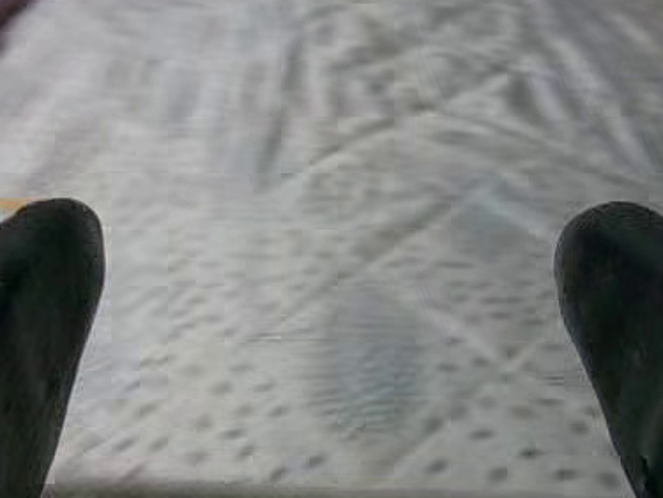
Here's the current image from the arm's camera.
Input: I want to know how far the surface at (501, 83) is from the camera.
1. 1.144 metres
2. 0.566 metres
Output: 2
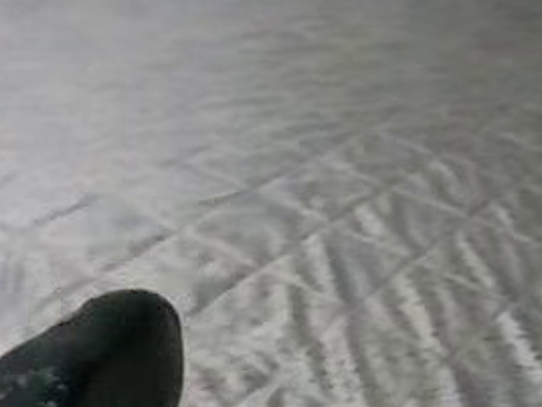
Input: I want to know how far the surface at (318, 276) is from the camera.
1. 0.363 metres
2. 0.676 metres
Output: 2
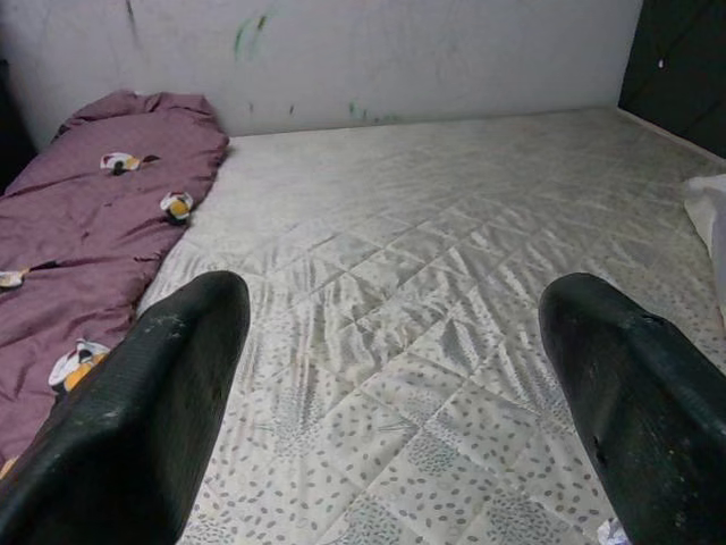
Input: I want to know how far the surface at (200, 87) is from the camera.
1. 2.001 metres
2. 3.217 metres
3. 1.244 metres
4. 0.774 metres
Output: 3
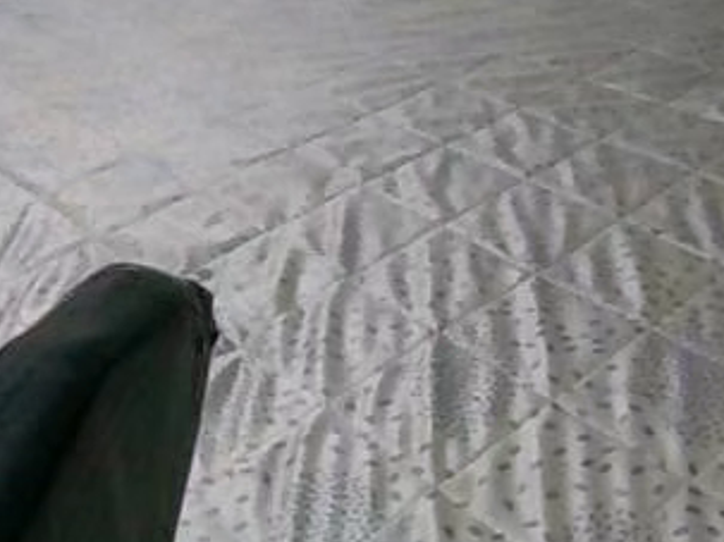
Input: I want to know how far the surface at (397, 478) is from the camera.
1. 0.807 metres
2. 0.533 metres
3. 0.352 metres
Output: 2
